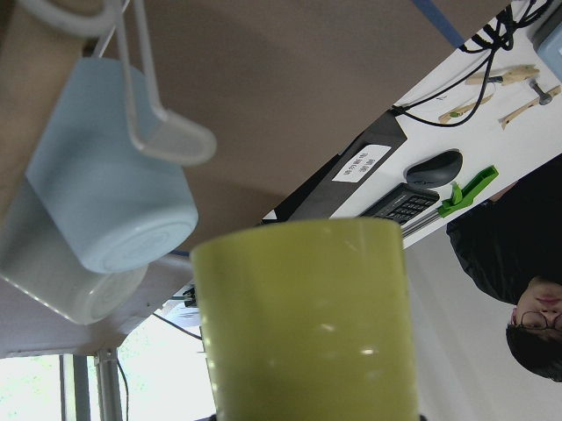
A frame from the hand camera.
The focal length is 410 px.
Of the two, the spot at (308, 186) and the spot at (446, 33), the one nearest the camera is the spot at (446, 33).
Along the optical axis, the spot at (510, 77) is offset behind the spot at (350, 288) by 477 mm.
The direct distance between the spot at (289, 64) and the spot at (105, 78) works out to 183 mm.
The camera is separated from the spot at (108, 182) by 166 mm.
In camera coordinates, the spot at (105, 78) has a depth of 181 mm.
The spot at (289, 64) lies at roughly 331 mm from the camera.
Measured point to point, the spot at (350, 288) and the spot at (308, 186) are 478 mm apart.
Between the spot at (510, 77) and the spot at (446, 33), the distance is 308 mm.
